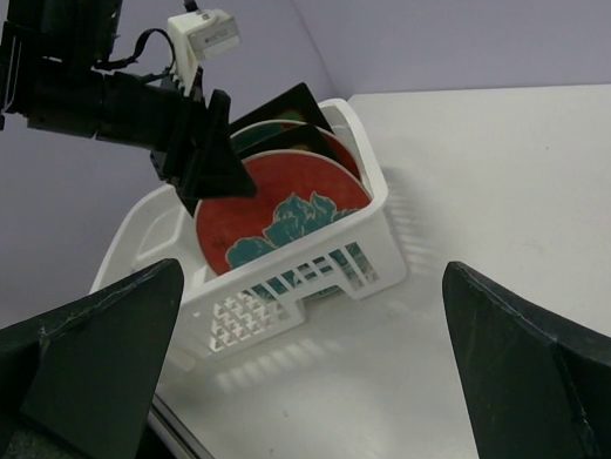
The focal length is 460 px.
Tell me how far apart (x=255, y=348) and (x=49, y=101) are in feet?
1.24

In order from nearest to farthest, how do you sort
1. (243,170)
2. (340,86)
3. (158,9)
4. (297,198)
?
(243,170) → (297,198) → (158,9) → (340,86)

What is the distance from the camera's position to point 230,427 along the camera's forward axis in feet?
1.76

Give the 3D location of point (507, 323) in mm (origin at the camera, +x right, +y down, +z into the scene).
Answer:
(41, 19, 93)

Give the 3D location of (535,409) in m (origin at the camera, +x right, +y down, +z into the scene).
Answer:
(0.041, 0.032, 0.081)

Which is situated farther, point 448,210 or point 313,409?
point 448,210

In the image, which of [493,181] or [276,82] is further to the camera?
[276,82]

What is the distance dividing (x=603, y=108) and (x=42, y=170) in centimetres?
81.9

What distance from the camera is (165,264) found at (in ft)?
0.46

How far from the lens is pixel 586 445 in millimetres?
64

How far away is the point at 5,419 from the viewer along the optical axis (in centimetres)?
7.3

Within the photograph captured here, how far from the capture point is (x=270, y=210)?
0.54 m

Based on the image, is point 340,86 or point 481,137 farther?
point 340,86

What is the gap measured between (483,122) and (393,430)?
19.17 inches

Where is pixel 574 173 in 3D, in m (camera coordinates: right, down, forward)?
(0.330, -0.069, 0.544)

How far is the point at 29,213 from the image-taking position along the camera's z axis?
2.361ft

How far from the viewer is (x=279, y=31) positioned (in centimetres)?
91.9

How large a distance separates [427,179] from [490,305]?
1.963 ft

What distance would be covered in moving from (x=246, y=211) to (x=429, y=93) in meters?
0.49

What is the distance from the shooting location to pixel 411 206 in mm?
651

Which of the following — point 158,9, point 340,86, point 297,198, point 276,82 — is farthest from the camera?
point 340,86

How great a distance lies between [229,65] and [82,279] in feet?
1.52

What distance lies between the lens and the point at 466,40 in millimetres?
722
